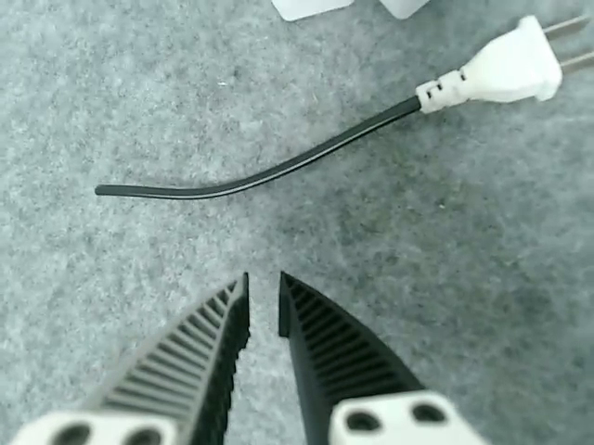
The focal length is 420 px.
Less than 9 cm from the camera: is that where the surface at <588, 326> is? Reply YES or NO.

NO.

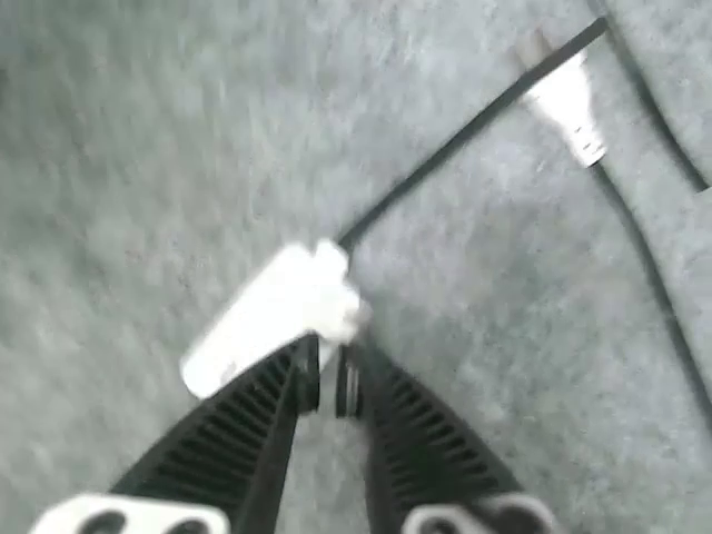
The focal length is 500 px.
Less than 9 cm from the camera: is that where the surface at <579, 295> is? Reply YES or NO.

NO.

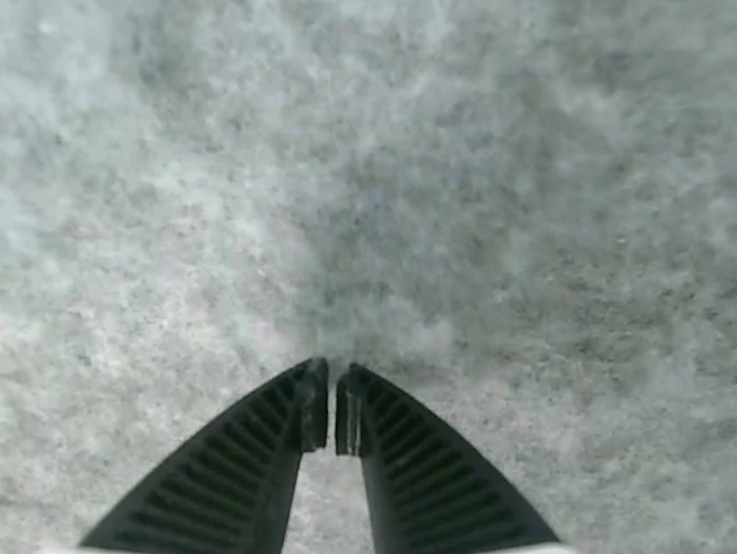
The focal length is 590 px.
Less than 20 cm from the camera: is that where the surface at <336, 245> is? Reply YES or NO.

YES.

